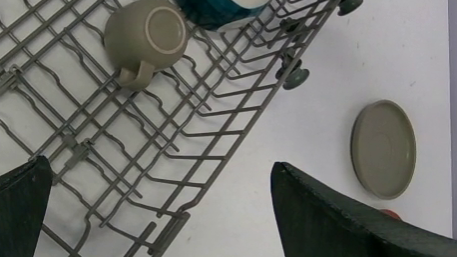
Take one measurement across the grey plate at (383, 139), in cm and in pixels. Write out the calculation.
Real size ≈ 14.0 cm
Edge pixels: (383, 101), (383, 198)
Apparent size = 198 - 101 = 97 px
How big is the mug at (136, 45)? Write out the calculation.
Real size ≈ 7.3 cm
Edge pixels: (109, 57), (185, 25)
Apparent size = √((185 - 109)² + (57 - 25)²) = 82 px
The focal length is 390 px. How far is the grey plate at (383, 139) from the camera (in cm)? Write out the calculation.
Distance from the camera = focal length · real size / apparent size = 390 · 14.0 / 97 = 56.3 cm
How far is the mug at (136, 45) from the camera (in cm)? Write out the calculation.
Distance from the camera = focal length · real size / apparent size = 390 · 7.3 / 82 = 34.7 cm
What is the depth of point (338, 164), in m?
0.527
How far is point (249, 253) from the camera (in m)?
0.442
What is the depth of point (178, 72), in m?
0.403
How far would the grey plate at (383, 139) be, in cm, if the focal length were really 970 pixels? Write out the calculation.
Distance from the camera = focal length · real size / apparent size = 970 · 14.0 / 97 = 140.0 cm
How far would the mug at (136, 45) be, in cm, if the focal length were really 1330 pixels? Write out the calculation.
Distance from the camera = focal length · real size / apparent size = 1330 · 7.3 / 82 = 118.4 cm
